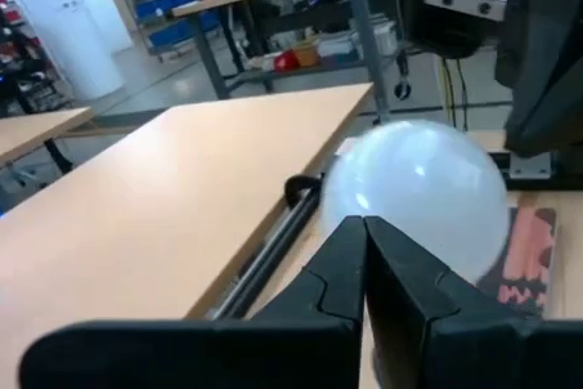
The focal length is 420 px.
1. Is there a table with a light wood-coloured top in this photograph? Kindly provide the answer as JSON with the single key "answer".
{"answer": "yes"}
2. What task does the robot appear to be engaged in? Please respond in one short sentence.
The gripper appears to be approaching or handling a round white object.
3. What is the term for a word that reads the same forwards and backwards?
A palindrome
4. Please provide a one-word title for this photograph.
Workshop
